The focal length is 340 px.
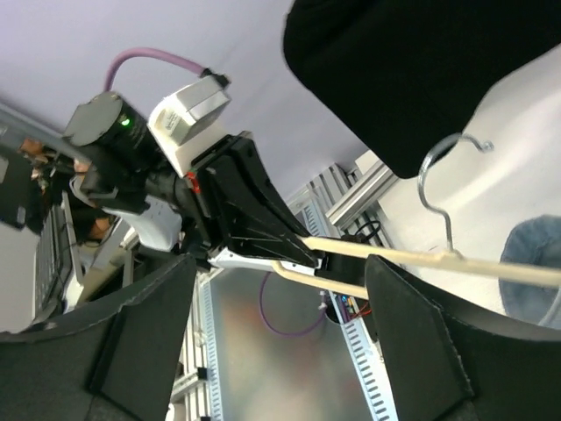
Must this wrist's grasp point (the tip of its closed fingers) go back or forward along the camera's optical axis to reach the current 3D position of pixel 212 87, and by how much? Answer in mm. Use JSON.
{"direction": "forward", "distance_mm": 97}

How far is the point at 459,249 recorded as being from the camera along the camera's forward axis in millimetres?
558

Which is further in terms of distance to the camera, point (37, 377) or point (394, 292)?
point (394, 292)

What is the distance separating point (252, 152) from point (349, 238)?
0.990 ft

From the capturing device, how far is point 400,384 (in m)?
0.10

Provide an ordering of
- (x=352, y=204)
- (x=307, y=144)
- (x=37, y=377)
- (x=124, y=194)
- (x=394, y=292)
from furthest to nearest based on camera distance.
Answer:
1. (x=307, y=144)
2. (x=352, y=204)
3. (x=124, y=194)
4. (x=394, y=292)
5. (x=37, y=377)

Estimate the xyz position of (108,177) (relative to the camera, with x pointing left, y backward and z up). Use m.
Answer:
(0.167, -0.323, 0.035)

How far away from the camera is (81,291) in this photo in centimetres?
54.6

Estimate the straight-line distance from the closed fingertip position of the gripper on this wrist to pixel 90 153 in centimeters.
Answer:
22.7

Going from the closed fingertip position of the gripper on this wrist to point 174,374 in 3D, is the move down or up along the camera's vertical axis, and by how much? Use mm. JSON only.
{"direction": "down", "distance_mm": 35}

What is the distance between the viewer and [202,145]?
0.28 meters

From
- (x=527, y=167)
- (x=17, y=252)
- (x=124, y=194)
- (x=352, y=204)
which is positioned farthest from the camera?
(x=17, y=252)

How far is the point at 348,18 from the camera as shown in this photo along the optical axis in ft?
1.05

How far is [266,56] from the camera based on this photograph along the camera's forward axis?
22.19 inches

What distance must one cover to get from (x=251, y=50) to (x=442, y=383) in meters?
0.57

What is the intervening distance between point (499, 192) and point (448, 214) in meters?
0.08

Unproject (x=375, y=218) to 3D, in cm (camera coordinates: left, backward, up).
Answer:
(-18.5, -69.3, -0.9)

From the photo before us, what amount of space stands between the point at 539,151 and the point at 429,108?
26.6 centimetres

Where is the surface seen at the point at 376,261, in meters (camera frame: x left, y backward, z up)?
(-0.035, -0.129, -0.018)

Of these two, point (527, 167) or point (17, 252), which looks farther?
point (17, 252)

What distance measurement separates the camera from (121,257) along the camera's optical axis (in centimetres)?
308.4

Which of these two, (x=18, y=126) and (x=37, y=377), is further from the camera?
(x=18, y=126)

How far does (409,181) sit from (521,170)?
0.612ft

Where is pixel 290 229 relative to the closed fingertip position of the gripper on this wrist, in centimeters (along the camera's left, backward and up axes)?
(-0.8, -15.5, 0.6)

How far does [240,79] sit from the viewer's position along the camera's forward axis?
1.978ft

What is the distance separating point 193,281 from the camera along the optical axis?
0.451ft

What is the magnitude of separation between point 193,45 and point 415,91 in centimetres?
35.1
